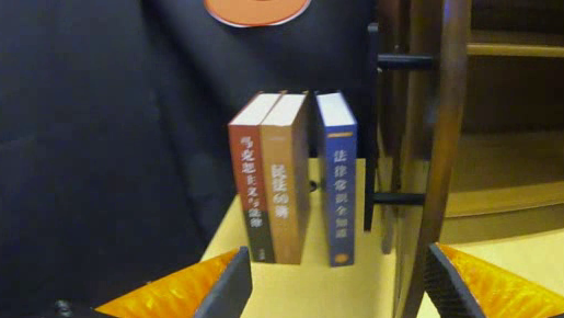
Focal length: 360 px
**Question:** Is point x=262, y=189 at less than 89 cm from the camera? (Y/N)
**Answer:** Y.

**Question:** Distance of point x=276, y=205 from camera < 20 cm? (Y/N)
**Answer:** N.

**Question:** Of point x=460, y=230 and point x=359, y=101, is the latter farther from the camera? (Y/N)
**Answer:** Y.

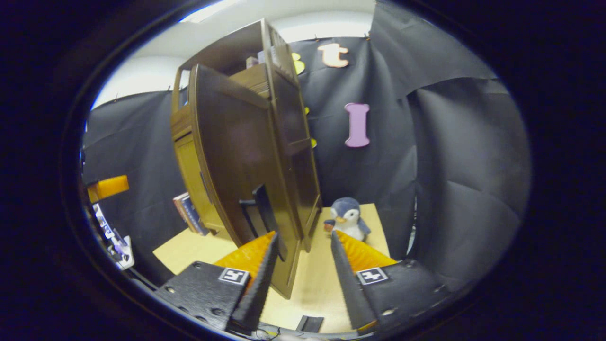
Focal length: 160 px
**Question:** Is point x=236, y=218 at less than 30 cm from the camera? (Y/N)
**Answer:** Y.

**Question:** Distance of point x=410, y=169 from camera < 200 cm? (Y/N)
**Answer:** Y.

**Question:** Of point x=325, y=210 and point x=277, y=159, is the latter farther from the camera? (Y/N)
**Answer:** N.

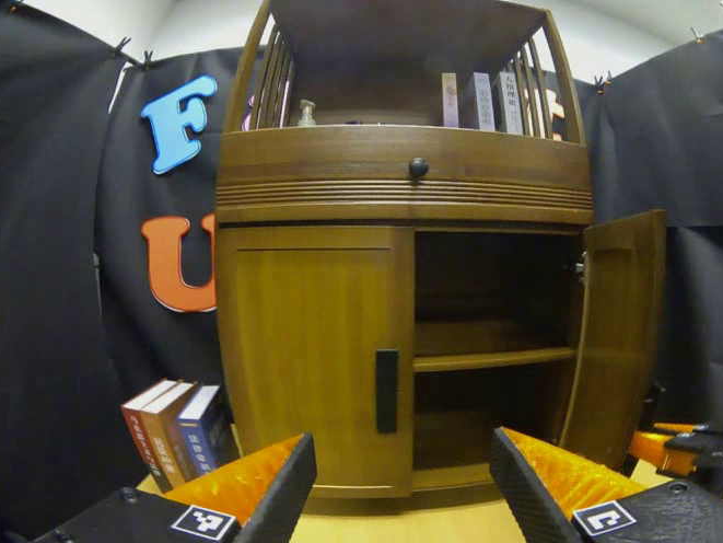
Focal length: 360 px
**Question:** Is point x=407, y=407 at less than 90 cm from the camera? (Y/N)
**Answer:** Y.

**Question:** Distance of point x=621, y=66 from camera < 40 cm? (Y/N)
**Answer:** N.

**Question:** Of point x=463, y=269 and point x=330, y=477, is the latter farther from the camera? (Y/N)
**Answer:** N.

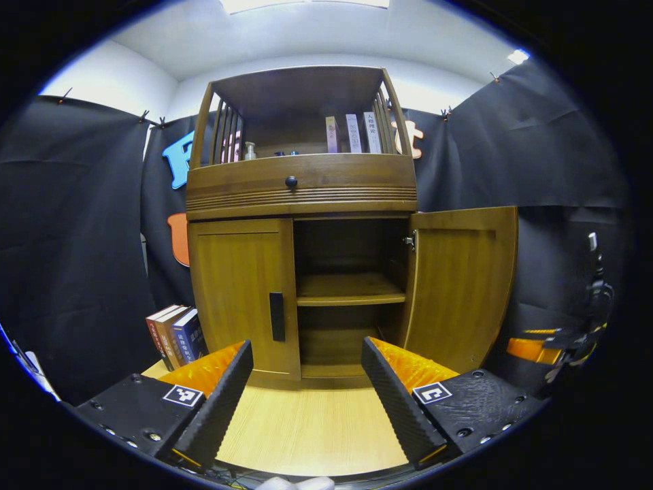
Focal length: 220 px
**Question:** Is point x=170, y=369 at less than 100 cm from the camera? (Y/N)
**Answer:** Y.

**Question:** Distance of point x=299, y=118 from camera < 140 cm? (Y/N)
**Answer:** Y.

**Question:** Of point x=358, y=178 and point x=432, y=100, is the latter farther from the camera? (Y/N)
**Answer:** Y.

